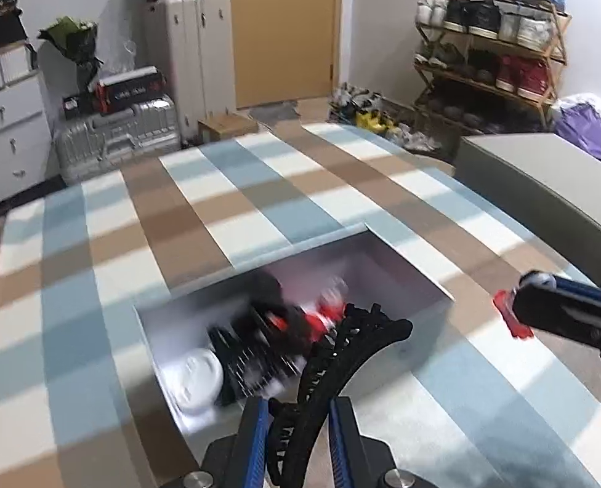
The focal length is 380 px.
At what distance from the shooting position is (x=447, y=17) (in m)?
1.29

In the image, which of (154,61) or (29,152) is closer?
(29,152)

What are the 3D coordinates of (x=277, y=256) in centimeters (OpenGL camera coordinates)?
(-1.6, -0.8, -26.0)

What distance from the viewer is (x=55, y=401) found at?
224 mm

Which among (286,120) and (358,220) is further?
(286,120)

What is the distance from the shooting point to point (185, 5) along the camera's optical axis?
4.173 ft

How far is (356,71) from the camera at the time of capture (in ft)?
7.70

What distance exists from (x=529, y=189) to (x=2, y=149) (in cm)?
171.9

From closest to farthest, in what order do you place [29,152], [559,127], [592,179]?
1. [592,179]
2. [559,127]
3. [29,152]

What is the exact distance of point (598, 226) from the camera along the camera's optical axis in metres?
0.36

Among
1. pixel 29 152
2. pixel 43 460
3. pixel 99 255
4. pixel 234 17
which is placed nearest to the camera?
pixel 43 460

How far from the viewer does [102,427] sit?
21.2cm

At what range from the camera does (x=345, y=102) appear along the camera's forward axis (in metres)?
2.07

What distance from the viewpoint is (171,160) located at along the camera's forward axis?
559mm

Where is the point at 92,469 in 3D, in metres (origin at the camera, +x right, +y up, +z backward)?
(-0.137, -0.139, -0.186)

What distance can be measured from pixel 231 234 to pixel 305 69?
2.21m

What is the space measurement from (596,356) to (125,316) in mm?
433

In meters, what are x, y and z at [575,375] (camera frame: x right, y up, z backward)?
(0.239, -0.100, -0.249)

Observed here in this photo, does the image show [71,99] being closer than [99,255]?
No

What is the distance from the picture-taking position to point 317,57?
228.2 cm

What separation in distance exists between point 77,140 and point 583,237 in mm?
1436

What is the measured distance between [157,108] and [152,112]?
2.7cm

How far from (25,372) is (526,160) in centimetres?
66.6
